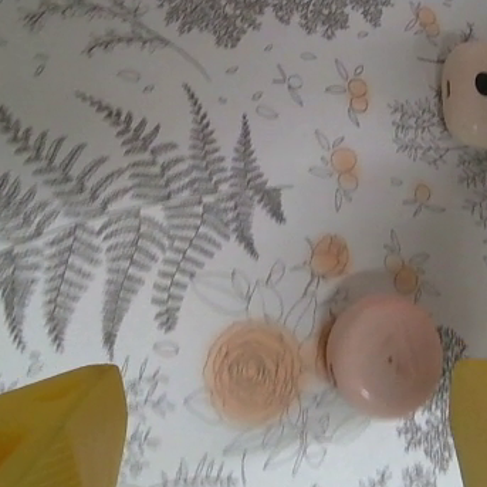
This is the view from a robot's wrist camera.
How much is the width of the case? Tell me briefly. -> About 0.048 meters across.
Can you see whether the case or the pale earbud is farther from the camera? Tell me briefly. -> The pale earbud, by depth.
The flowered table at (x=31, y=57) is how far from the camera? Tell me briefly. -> 0.215 meters or so.
